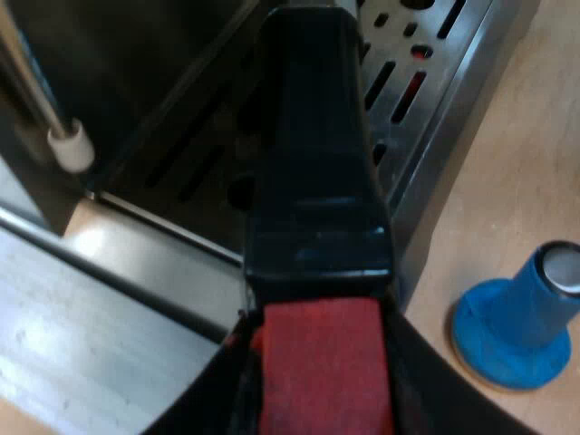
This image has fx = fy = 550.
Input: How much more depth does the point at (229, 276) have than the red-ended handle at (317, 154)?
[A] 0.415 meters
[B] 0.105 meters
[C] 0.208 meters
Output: B
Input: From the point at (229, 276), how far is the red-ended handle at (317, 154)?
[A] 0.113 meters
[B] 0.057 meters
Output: A
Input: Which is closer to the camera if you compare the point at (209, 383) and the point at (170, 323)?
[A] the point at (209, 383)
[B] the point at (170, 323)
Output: A
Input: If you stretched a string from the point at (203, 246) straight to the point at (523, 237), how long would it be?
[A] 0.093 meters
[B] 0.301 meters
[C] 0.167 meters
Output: C
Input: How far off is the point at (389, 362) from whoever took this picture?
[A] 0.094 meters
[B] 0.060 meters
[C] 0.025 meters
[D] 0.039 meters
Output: A
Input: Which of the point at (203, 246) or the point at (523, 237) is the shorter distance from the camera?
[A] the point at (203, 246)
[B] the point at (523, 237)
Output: A
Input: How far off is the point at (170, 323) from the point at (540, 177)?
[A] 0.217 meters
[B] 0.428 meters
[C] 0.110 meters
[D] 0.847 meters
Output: A
